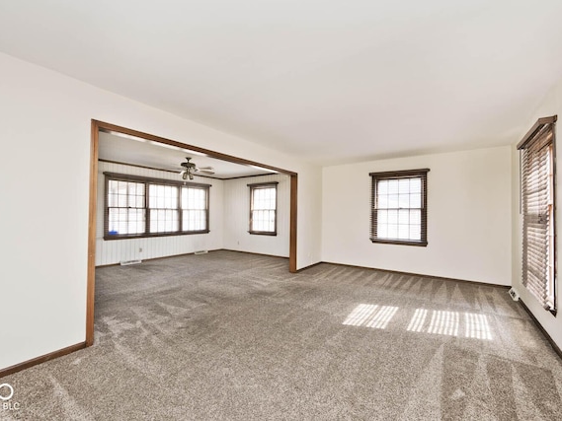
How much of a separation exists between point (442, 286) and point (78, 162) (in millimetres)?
5906

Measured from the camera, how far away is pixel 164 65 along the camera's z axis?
2284mm

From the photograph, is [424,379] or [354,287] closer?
[424,379]

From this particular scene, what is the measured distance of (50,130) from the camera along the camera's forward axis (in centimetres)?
235

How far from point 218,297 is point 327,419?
276 centimetres

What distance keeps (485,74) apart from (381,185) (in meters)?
3.82

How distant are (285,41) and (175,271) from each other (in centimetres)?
531

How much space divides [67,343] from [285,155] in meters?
4.56

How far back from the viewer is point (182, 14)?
1684 mm

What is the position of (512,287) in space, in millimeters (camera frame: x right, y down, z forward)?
(4086, 1365, 4748)

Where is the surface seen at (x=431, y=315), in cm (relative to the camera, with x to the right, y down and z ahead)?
(198, 140, 352)

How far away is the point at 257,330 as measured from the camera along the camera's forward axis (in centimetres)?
298

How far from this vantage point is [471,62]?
225 centimetres

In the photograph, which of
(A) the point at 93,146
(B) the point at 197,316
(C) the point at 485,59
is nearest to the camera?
(C) the point at 485,59

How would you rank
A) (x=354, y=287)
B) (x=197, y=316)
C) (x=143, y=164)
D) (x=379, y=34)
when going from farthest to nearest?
(x=143, y=164)
(x=354, y=287)
(x=197, y=316)
(x=379, y=34)

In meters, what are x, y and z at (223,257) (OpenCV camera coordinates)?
(-1.73, 1.42, 7.74)

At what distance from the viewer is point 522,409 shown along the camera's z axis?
1.84 meters

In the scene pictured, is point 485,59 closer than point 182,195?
Yes

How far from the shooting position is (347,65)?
7.45ft

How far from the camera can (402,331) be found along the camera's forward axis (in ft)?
9.97

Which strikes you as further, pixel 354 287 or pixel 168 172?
pixel 168 172

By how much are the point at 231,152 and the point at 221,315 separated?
252cm

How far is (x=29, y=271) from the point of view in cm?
223
